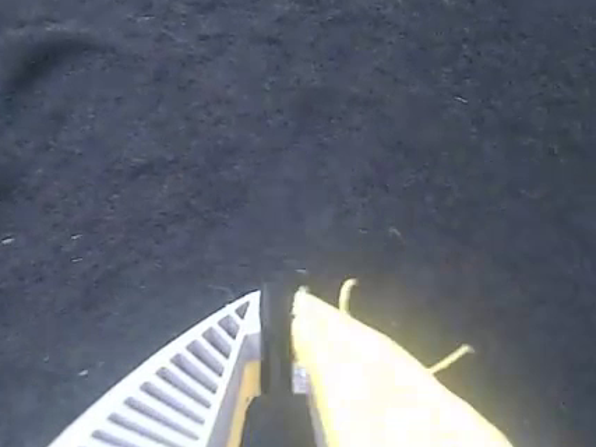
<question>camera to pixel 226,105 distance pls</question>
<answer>Approximately 7.7 in.</answer>
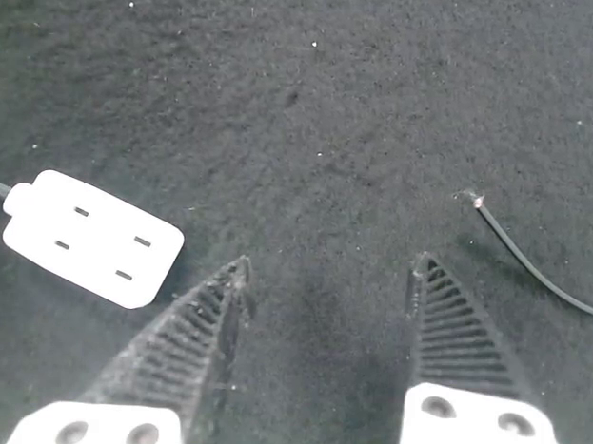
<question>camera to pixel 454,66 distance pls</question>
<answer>Approximately 7.2 in.</answer>
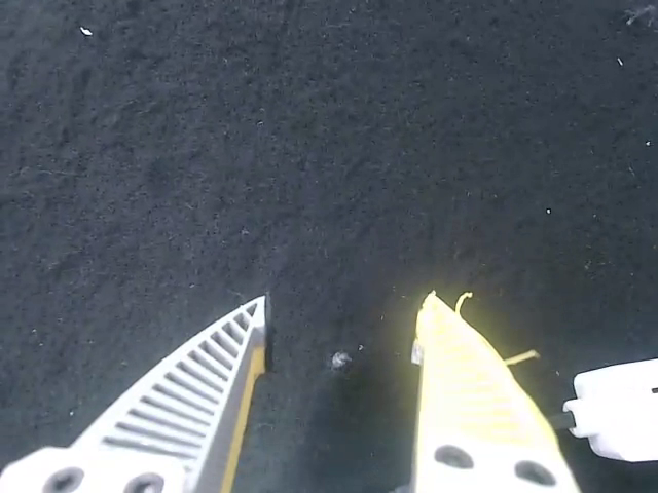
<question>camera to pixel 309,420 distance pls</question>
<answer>Approximately 6.6 in.</answer>
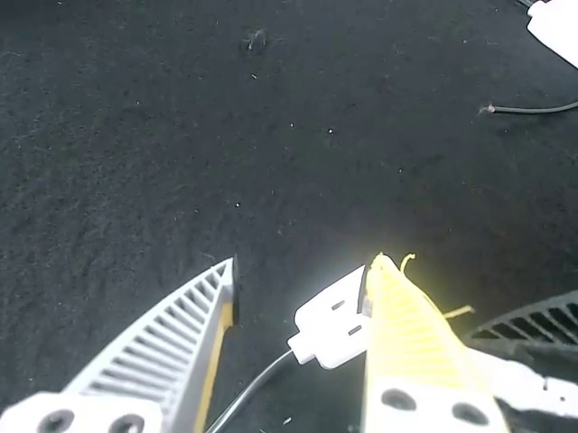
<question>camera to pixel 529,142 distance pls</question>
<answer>Approximately 9.8 in.</answer>
